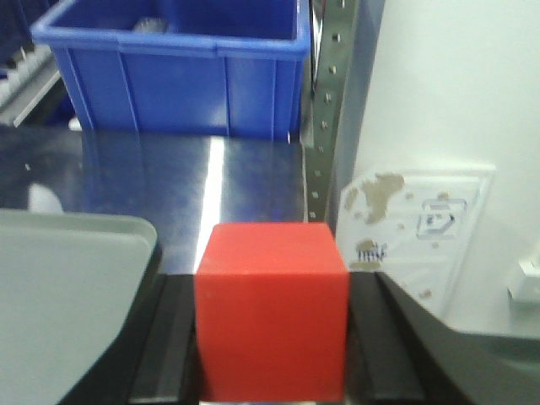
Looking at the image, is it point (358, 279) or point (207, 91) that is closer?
point (358, 279)

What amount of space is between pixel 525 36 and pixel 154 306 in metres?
0.78

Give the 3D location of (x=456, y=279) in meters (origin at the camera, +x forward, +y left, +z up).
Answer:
(0.966, -0.427, -0.212)

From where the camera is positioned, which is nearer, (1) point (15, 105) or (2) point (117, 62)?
(2) point (117, 62)

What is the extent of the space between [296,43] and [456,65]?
0.35 metres

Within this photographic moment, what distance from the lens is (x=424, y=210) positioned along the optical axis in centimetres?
86.2

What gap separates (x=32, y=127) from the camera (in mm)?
576

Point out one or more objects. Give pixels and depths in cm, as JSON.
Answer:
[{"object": "red block", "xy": [272, 304], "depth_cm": 9.1}]

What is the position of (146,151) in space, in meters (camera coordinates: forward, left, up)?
(0.541, 0.163, 0.048)

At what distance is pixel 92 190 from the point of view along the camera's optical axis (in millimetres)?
472

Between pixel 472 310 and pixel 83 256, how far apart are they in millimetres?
961

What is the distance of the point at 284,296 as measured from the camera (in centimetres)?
9.0

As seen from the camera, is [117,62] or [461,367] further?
[117,62]

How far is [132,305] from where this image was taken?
34.2cm

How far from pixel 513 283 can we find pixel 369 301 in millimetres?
1039

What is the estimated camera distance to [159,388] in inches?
2.89

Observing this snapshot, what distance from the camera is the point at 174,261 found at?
1.264ft

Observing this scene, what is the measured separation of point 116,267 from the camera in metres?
0.37
